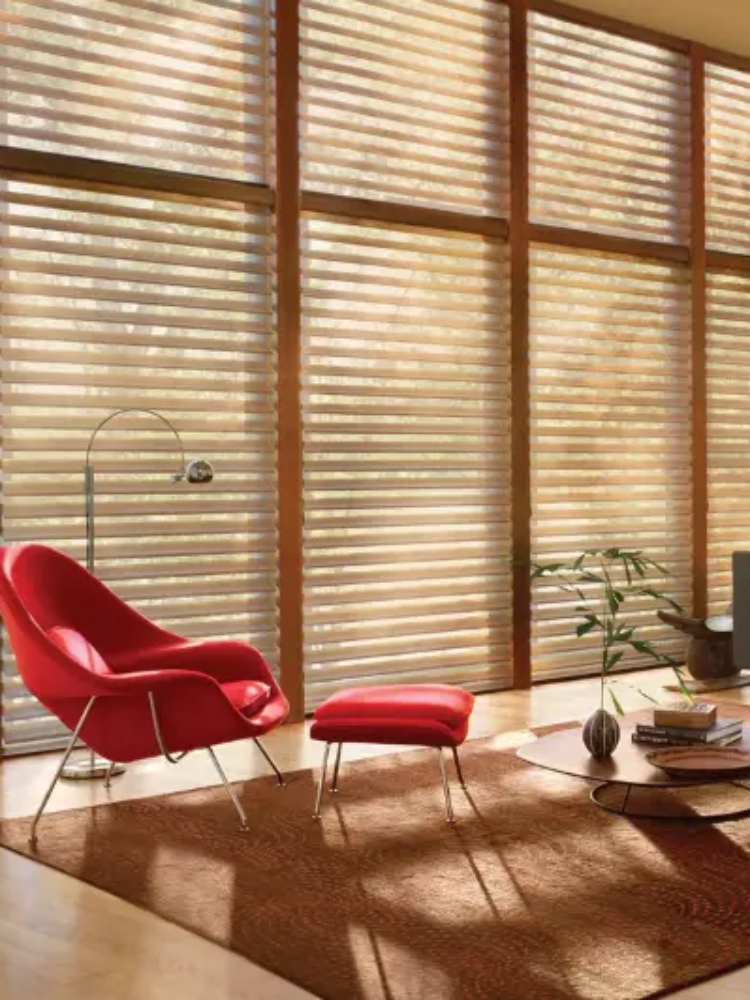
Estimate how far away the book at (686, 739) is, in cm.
490.2
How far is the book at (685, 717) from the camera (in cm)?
493.4
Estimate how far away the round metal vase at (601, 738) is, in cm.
478.1
